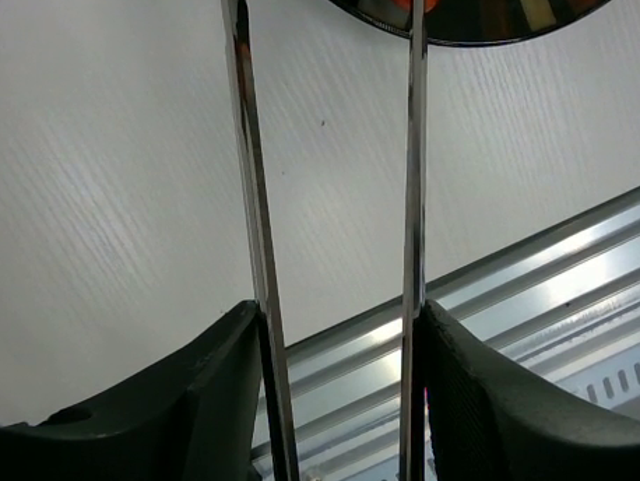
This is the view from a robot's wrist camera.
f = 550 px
**Question:** Estimate the camera's range to the spot at <51, 130>. In millimetres, please. Just the number.
**Answer:** 258

**Question:** How far away does the spot at <206, 308> sit from the point where this was shot (millimetres)? Just the number.
**Answer:** 298

**Question:** Tell me the distance from the viewpoint to the aluminium rail at pixel <551, 285>. In millimetres, please. Just the number.
**Answer:** 311

